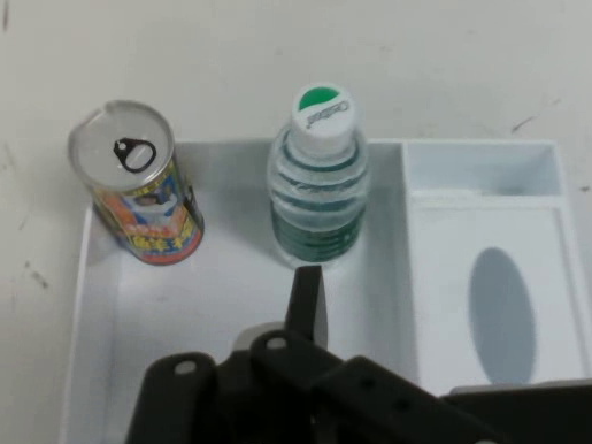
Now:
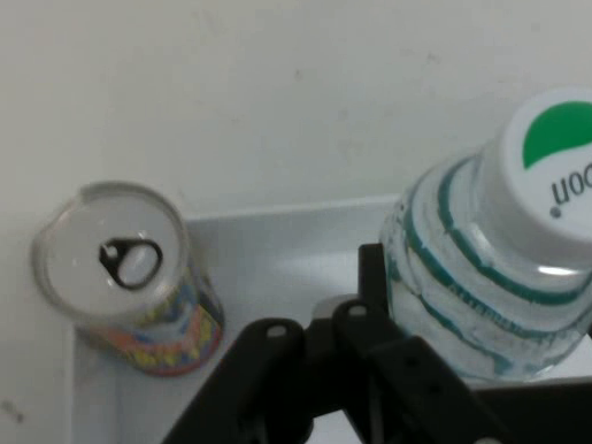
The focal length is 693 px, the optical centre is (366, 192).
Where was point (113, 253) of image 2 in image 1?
[123, 147]
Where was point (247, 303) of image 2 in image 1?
[221, 218]
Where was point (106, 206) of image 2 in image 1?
[121, 117]
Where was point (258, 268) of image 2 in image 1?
[231, 194]
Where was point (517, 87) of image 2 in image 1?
[449, 76]
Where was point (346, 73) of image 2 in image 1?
[315, 55]
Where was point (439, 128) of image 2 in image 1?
[383, 102]
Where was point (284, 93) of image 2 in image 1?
[265, 67]
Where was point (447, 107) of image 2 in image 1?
[392, 87]
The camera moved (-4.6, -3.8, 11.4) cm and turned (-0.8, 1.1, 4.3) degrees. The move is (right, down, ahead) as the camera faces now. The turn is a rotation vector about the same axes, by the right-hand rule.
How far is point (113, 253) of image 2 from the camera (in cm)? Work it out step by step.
Same point in image 1: (123, 147)
Lens distortion: small
With the camera's turn undone = (123, 147) rotated by (0.8, -1.1, -4.3) degrees = (105, 156)
Shift in y = 156 − 253 = -97 px
Pixels from centre = 156 − 192 = -36 px
Depth = (focal length × move down − pixels from centre × move ahead) / shift = (693 × (-3.8) − (-36) × 11.4) / (-97) = (-2633.4 − (-410.4)) / (-97) = -2223 / (-97) = 22.9 cm
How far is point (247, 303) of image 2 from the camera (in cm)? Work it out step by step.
Same point in image 1: (221, 218)
Lens distortion: small
With the camera's turn undone = (221, 218) rotated by (0.8, -1.1, -4.3) degrees = (209, 220)
Shift in y = 220 − 303 = -83 px
Pixels from centre = 220 − 192 = 28 px
Depth = (focal length × move down − pixels from centre × move ahead) / shift = (693 × (-3.8) − 28 × 11.4) / (-83) = (-2633.4 − 319.2) / (-83) = -2952.6 / (-83) = 35.6 cm
